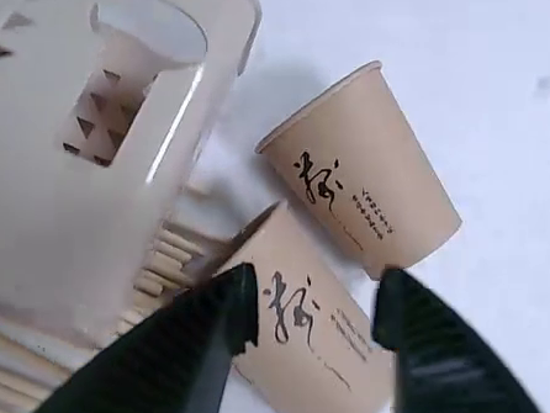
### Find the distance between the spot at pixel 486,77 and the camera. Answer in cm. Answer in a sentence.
The depth of the spot at pixel 486,77 is 34.7 centimeters.

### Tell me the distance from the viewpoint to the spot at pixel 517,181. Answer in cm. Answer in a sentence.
The depth of the spot at pixel 517,181 is 32.9 centimeters.

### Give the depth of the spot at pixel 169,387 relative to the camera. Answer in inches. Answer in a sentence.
The spot at pixel 169,387 has a depth from the camera of 3.7 inches.

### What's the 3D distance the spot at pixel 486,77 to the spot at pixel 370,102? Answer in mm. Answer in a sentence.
The vector from the spot at pixel 486,77 to the spot at pixel 370,102 has a length of 141 millimeters.

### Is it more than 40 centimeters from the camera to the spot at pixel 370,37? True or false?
False

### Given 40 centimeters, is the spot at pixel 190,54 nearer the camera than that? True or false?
True

